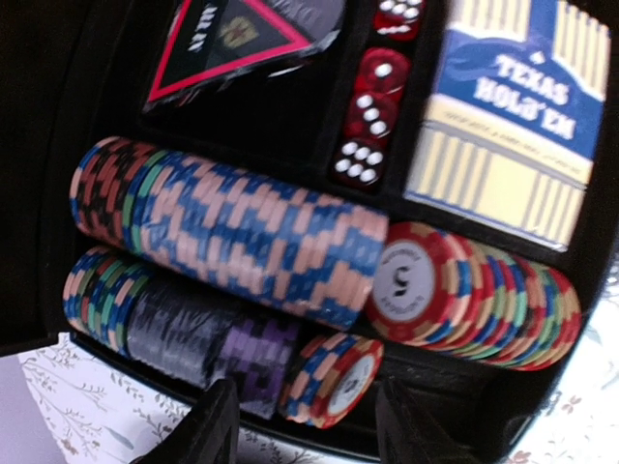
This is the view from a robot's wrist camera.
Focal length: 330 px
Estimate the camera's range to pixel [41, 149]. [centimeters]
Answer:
Its depth is about 9.6 centimeters.
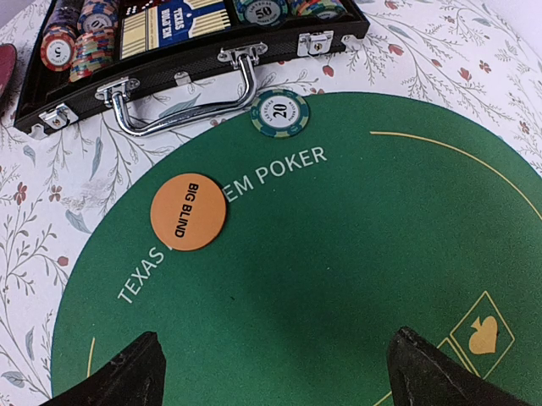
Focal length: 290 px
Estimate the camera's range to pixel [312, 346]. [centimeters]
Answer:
Its depth is about 15.3 centimeters.
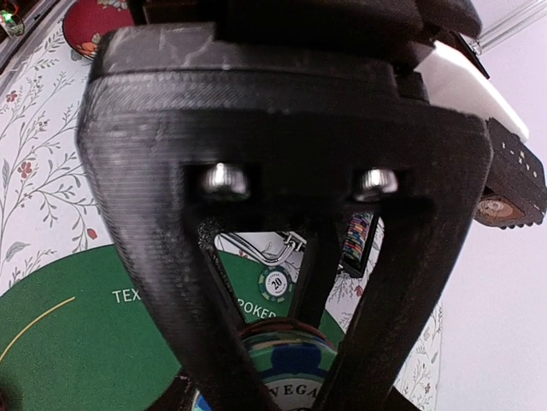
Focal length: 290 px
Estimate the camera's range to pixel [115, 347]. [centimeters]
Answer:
Its depth is about 20.7 centimeters.
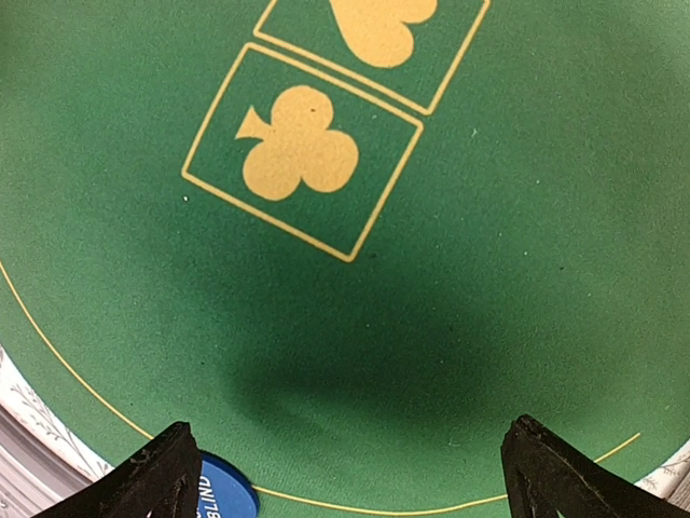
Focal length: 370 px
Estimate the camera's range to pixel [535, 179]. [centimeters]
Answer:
Its depth is about 9.3 centimeters.
